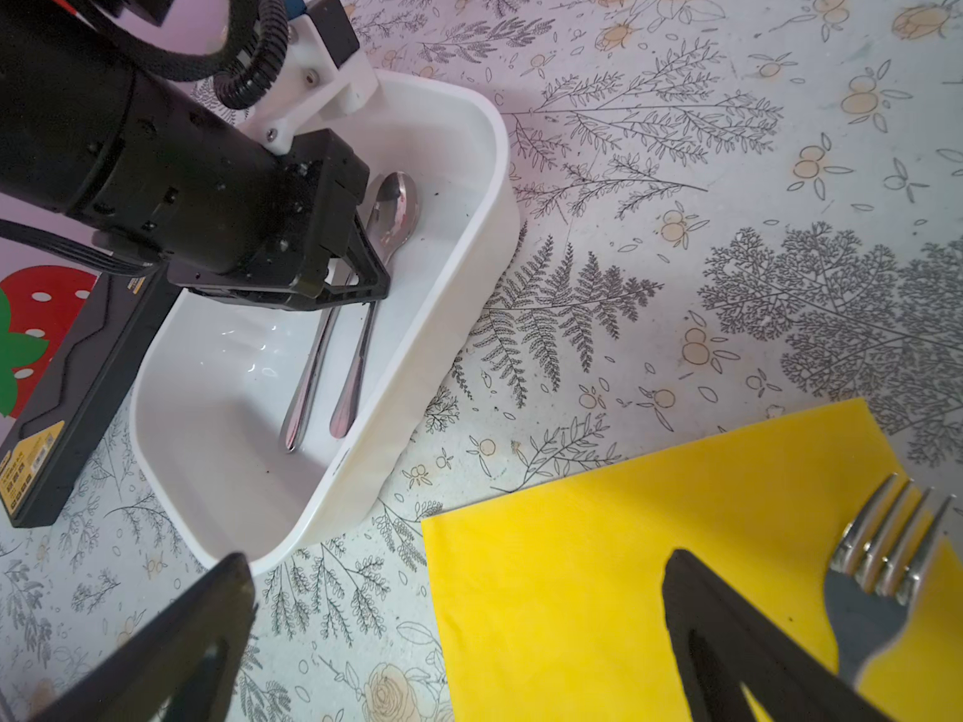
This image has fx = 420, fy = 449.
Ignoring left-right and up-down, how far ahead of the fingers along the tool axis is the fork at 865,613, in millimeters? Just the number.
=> 27
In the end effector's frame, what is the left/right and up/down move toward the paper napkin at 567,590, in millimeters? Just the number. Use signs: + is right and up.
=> [+50, -90]
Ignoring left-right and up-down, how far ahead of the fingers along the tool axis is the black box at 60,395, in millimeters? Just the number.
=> 240
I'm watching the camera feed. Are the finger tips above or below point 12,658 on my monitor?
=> above
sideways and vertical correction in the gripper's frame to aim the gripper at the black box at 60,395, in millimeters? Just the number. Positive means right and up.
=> [-335, -114]
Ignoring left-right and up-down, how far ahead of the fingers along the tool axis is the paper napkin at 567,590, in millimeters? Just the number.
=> 57
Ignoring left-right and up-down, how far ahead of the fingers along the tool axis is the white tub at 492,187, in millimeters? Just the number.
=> 131
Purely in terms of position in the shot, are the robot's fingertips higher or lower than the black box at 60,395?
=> lower
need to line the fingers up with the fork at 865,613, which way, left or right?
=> right
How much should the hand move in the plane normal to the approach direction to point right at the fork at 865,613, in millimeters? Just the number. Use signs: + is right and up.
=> [+144, -59]
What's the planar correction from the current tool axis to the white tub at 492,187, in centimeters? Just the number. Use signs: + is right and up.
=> [+1.7, +6.0]
